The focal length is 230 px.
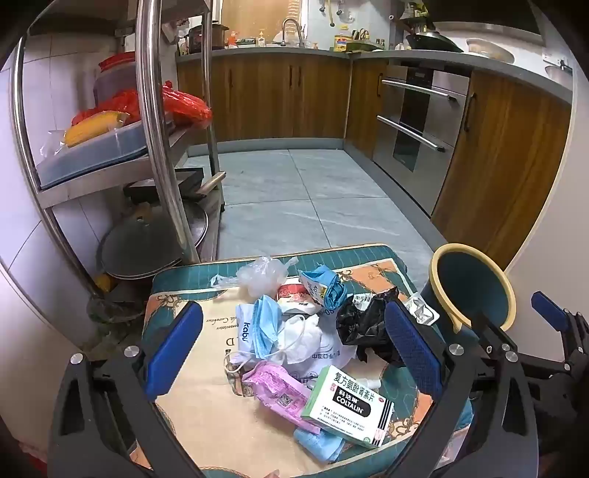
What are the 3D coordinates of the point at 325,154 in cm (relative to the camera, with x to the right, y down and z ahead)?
(24.9, -64.7, 158.2)

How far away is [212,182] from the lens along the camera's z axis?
2.400 feet

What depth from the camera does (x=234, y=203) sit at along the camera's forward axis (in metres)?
1.033

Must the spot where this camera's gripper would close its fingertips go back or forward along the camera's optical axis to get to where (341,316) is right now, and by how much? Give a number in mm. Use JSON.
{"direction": "forward", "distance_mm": 152}

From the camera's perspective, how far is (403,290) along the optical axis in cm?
39.3

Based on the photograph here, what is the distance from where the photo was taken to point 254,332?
0.278m

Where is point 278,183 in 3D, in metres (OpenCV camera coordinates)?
(-0.076, -0.311, 1.192)

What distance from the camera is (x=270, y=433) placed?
0.213 metres

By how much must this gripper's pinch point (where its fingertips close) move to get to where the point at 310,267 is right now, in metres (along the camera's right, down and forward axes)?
(0.035, 0.016, 0.304)

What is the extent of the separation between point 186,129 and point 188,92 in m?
1.209

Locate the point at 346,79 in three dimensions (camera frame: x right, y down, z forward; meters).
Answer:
(0.385, -1.157, 1.284)

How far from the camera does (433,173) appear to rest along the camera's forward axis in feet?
2.470

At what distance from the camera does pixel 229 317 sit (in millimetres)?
350

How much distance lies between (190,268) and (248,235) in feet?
1.528

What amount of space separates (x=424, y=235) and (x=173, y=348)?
101.3cm

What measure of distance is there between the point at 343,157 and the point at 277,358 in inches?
61.23

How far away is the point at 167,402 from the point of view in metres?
0.225

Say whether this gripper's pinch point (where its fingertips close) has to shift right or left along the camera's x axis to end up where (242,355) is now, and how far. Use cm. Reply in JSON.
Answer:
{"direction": "left", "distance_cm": 6.8}

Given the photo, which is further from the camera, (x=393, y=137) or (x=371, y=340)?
(x=393, y=137)

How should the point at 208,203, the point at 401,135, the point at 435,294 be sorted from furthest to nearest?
the point at 401,135 → the point at 208,203 → the point at 435,294

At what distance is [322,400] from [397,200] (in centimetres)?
107.2

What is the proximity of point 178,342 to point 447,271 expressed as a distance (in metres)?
0.603

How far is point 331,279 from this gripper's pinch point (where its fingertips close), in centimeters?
18.2

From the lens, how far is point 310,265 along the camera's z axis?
43.9 cm

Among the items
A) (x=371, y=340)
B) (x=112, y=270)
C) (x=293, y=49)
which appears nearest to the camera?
(x=371, y=340)

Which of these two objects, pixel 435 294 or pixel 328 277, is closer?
pixel 328 277

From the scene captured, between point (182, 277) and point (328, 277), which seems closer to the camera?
point (328, 277)
